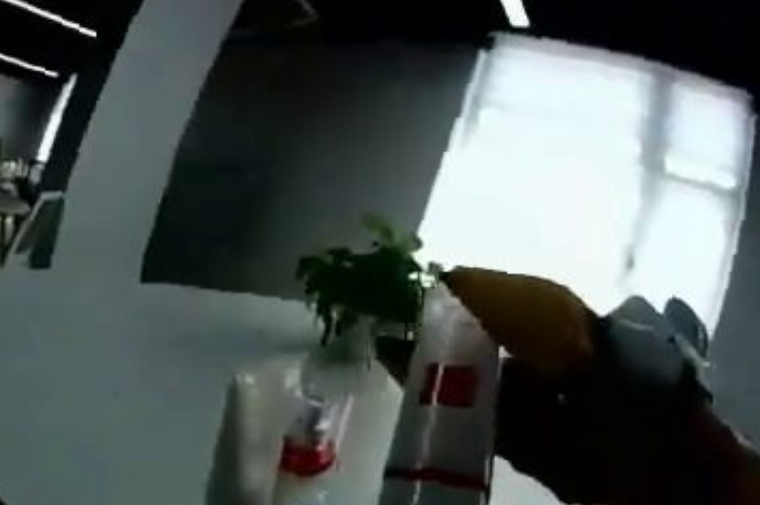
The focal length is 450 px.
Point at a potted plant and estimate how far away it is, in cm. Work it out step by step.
Position in the image: (365, 292)
Edges: (320, 321), (417, 257)
Size in the image = √((417 - 320)² + (321 - 257)²) = 116 px
Physical size ≈ 27.8 cm
Distance from the camera = focal length × physical size / size in the image = 450 × 27.8 / 116 = 107.8 cm
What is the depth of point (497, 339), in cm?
14.2
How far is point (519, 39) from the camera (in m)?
2.47
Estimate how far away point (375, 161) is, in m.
2.75
